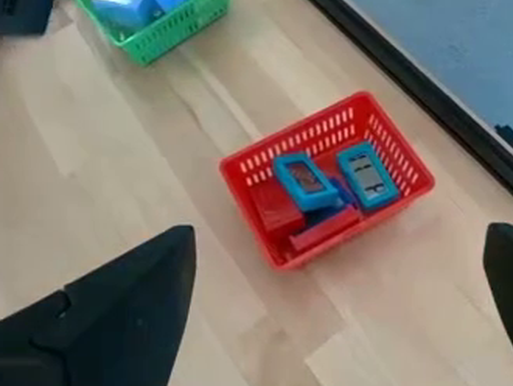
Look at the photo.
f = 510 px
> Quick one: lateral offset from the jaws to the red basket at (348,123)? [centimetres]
right: 3.6 centimetres
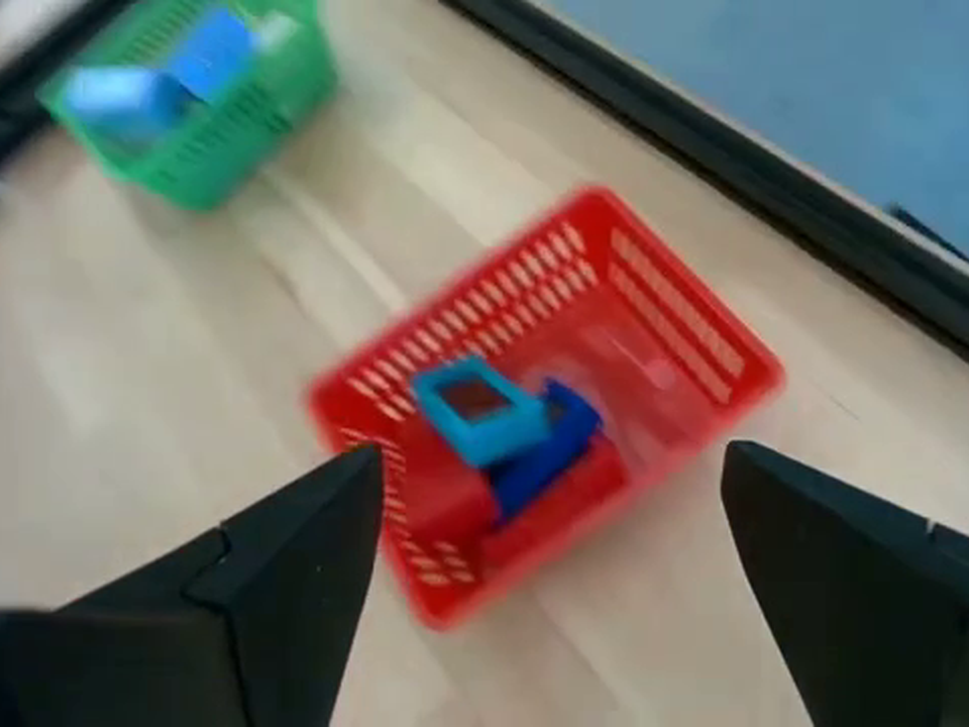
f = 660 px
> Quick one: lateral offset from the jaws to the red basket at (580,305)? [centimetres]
right: 2.7 centimetres
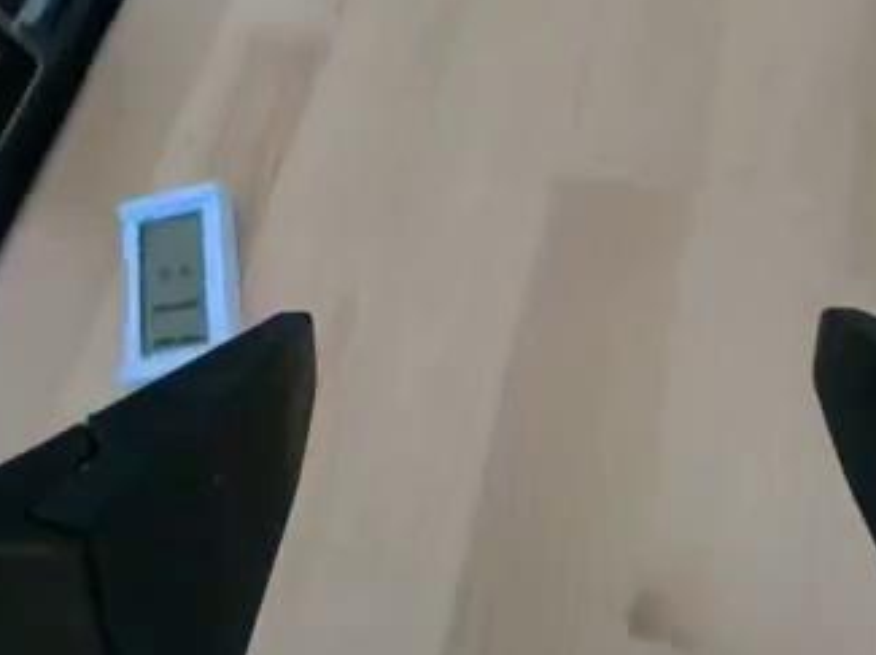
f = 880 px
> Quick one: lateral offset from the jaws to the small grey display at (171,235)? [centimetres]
left: 11.8 centimetres
